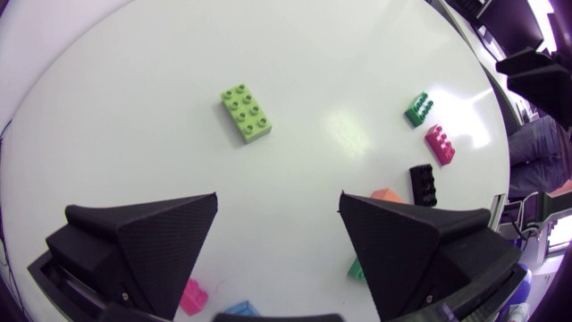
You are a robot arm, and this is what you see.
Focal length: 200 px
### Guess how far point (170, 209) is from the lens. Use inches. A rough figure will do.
3 in

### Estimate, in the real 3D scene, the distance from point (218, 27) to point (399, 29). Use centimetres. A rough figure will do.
39 cm

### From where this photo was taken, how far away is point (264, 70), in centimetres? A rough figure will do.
26 cm

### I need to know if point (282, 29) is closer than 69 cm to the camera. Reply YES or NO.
YES

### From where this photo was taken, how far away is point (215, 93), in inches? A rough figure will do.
9 in

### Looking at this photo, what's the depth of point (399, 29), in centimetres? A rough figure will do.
35 cm

